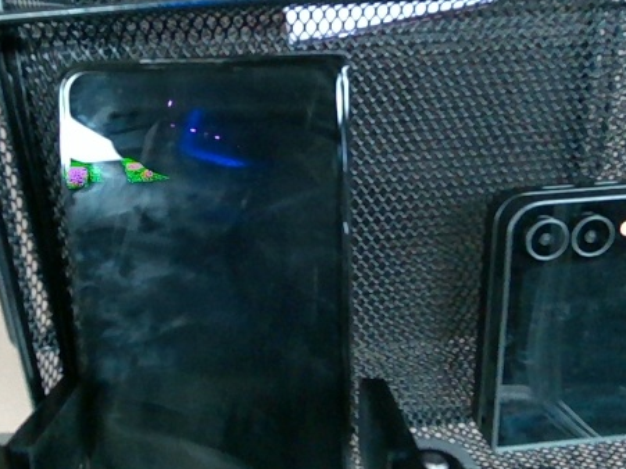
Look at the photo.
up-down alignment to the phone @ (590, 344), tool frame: Up by 0.016 meters
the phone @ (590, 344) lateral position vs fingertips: Right by 0.111 meters
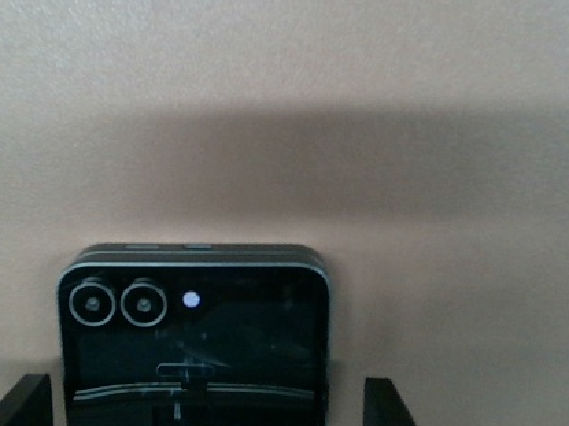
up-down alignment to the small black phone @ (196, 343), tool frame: Up by 0.024 meters
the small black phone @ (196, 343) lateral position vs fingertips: Left by 0.003 meters
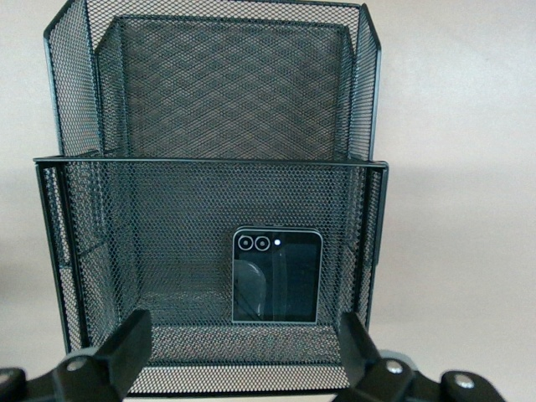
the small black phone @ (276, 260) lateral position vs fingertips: Right by 0.017 meters
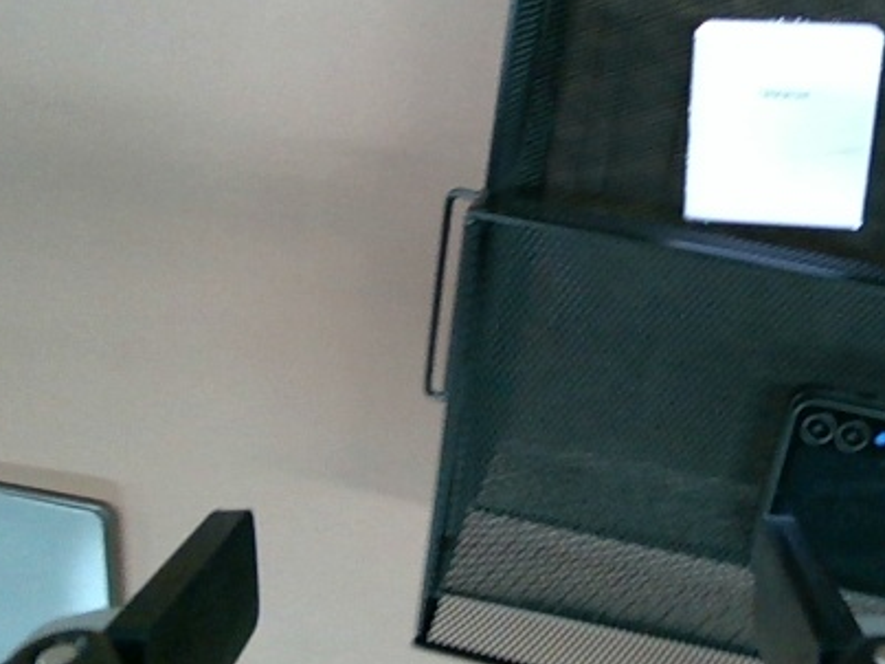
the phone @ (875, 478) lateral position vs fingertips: Right by 0.131 meters
